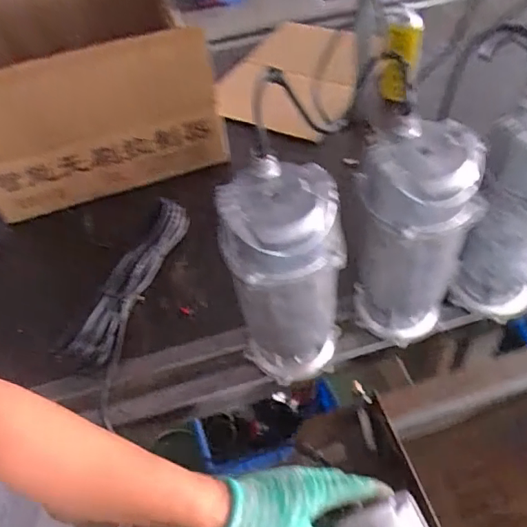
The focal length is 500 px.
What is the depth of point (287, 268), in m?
0.576
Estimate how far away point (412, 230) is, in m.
0.592
